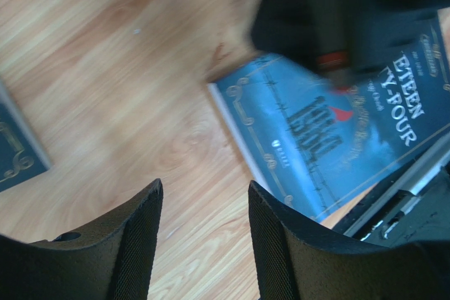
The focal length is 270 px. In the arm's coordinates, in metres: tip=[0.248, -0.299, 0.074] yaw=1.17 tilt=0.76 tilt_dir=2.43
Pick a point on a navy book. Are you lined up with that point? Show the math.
Navy book: at (325, 141)
Where the gripper would land if lowered vertically: (182, 163)
Error right in the picture ≈ 0.116 m
Error up in the picture ≈ 0.018 m
Picture right, in the arm's axes = (cos(yaw), sin(yaw)) = (cos(1.17), sin(1.17)) = (0.390, 0.921)
Picture up, in the arm's axes = (-sin(yaw), cos(yaw)) = (-0.921, 0.390)
Move = error right * picture right + error up * picture up = 0.116 * (0.390, 0.921) + 0.018 * (-0.921, 0.390) = (0.029, 0.114) m
Goal = tip + move = (0.248, -0.299) + (0.029, 0.114) = (0.277, -0.185) m
Length of the move = sqrt(0.029^2 + 0.114^2) = 0.118 m
Lined up (within 0.02 m)? 0.118 >= 0.02, so no
